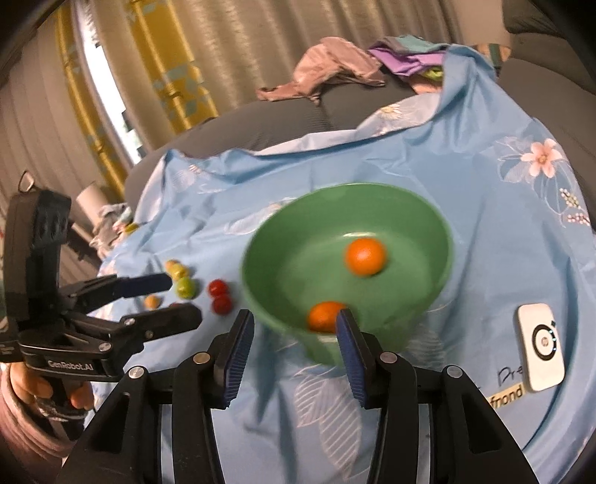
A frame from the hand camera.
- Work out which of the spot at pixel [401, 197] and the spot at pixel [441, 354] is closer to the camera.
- The spot at pixel [441, 354]
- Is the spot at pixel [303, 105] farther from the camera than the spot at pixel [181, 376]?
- Yes
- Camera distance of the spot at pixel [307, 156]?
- Roughly 56.8 centimetres
